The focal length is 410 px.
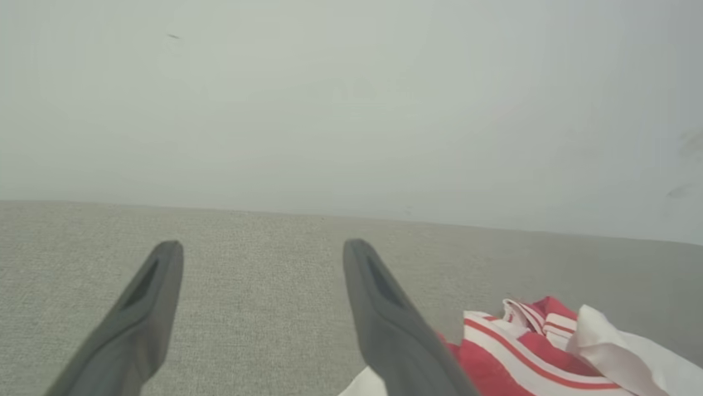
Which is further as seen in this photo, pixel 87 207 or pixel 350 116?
pixel 350 116

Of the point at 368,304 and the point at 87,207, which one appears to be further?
the point at 87,207

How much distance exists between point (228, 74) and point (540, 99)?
0.451 meters

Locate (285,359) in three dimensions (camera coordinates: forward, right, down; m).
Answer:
(0.252, -0.042, 0.103)

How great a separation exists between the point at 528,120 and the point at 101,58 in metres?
0.605

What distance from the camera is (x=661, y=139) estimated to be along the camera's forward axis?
734 mm

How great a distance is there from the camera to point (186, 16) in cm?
48.4

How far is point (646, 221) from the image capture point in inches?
31.67

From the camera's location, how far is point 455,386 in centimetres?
6.7

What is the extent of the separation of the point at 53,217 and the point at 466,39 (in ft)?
1.803

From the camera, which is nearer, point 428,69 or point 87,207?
point 87,207

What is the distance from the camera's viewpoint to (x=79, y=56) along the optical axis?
0.468 metres

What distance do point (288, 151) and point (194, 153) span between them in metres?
0.135

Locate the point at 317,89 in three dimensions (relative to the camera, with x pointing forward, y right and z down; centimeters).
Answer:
(56.1, -4.7, -14.8)

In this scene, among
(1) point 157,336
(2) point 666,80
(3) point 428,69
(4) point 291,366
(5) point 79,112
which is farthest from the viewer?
(2) point 666,80

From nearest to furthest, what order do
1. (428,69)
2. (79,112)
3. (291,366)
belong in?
(291,366) → (79,112) → (428,69)

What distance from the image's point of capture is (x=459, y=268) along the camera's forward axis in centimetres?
40.1

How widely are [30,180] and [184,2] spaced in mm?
332

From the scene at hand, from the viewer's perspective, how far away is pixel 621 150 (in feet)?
2.377

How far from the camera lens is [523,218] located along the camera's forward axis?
73.9 cm

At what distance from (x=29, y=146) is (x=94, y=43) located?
0.174 m

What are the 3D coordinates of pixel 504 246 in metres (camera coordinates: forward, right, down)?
(0.472, 0.164, 0.054)

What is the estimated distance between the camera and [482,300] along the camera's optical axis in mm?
358
